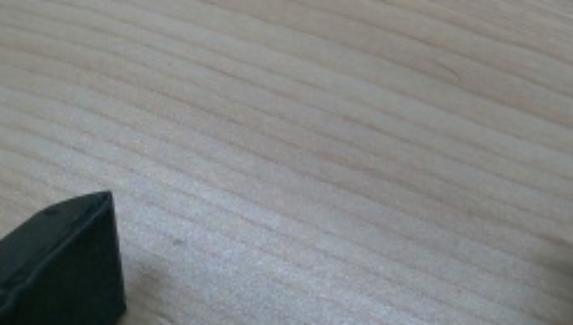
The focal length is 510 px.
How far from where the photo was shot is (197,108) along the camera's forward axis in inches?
4.67

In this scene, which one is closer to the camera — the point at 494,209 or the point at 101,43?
the point at 494,209

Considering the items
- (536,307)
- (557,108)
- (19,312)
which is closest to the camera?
(19,312)

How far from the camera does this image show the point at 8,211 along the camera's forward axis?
108 mm

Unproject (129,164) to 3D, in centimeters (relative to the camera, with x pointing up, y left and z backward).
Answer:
(-0.1, 3.4, -11.3)

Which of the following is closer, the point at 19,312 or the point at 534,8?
the point at 19,312

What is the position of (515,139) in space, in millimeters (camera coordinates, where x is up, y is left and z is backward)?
(5, -51, -110)

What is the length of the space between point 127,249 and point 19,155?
0.035m

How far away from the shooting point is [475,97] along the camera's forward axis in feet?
0.382

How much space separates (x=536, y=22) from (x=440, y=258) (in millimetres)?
69

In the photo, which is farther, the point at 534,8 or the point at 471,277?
the point at 534,8

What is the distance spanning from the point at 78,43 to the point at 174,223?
0.186 feet

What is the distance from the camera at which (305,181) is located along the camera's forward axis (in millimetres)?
108

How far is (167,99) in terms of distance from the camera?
121 millimetres

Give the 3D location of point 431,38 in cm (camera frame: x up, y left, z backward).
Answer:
(3.1, -3.6, -12.5)

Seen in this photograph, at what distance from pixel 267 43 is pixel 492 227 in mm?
68

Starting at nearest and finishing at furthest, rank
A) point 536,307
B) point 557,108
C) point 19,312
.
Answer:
point 19,312
point 536,307
point 557,108

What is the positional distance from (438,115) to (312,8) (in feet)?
0.144

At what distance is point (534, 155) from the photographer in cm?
10.8

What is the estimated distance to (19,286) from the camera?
0.201 ft

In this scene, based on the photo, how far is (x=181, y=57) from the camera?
0.126m

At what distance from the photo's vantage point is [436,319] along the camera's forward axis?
0.093 metres

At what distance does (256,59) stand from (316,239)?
0.159 feet
